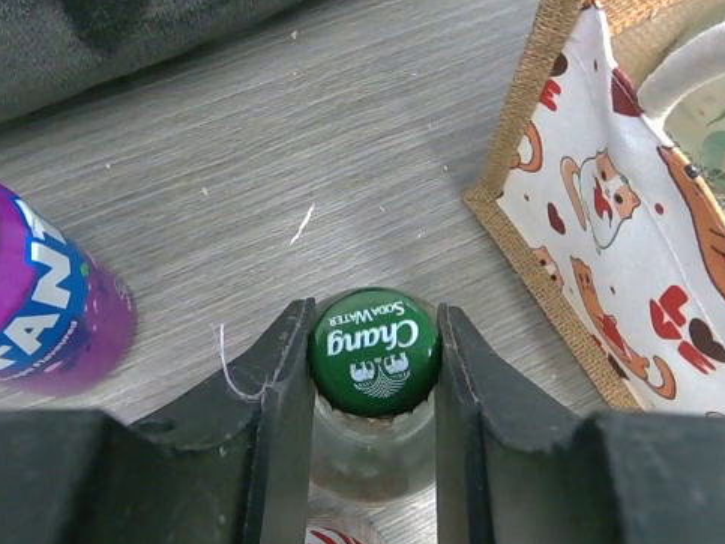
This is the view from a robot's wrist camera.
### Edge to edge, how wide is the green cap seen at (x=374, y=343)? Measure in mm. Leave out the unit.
25

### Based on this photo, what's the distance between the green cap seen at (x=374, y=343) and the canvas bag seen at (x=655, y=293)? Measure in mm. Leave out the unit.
115

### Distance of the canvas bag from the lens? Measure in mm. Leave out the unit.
186

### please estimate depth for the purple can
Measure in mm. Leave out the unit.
187

